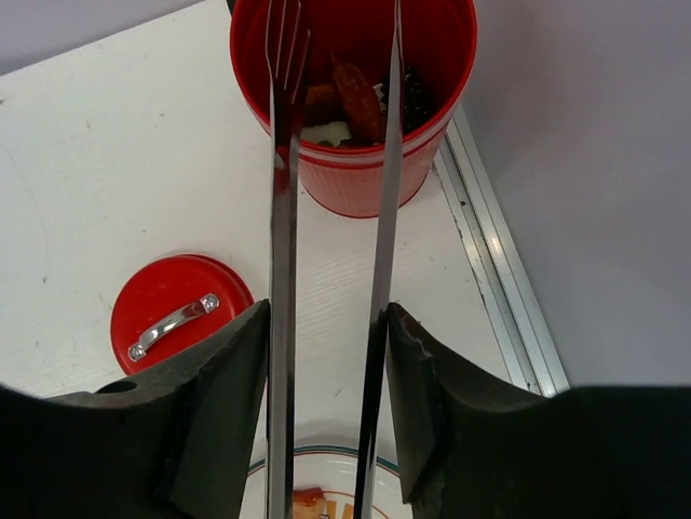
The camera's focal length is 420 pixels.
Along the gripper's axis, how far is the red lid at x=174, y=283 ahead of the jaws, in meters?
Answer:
0.103 meters
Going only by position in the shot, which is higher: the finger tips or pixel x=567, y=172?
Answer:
pixel x=567, y=172
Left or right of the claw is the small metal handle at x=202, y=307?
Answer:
left
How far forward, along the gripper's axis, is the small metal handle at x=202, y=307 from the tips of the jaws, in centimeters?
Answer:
8.6 centimeters
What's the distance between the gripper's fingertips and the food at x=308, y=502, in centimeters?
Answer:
21.6 centimeters
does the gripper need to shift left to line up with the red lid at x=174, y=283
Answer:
yes
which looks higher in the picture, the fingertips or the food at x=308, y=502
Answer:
the fingertips
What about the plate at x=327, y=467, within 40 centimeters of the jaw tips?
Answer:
yes
